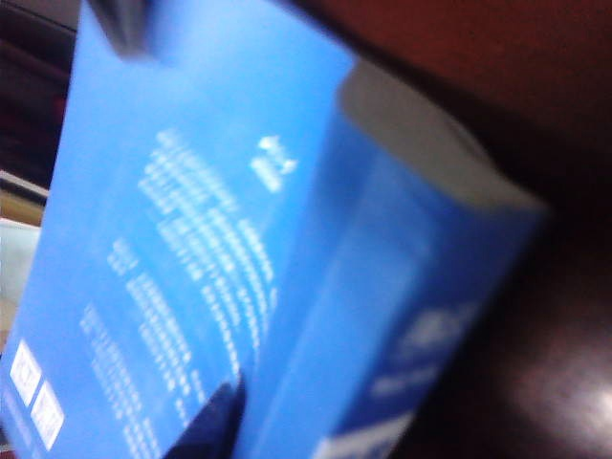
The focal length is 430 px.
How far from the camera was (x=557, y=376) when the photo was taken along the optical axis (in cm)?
8.1

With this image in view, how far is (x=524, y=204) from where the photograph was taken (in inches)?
3.23

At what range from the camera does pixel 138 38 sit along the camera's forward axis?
0.416ft

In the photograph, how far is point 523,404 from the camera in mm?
84

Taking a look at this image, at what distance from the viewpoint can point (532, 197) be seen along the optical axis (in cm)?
8.2

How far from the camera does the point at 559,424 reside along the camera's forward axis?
3.16 inches
